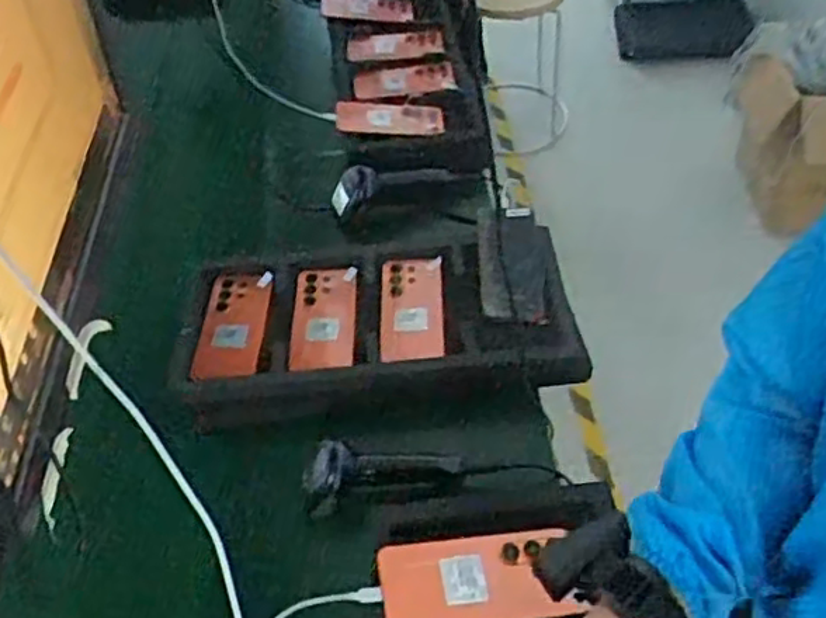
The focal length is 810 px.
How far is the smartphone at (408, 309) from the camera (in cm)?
102.3
